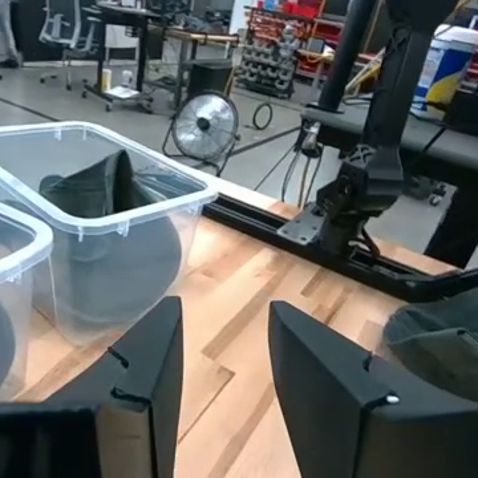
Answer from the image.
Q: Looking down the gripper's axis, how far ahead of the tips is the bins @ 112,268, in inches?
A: 11.1
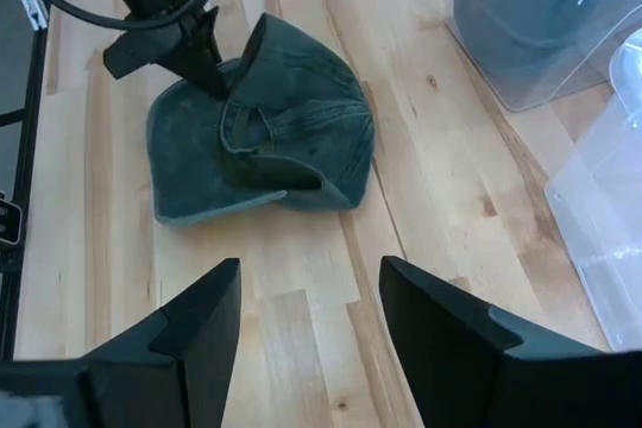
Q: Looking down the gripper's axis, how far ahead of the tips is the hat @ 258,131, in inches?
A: 11.6
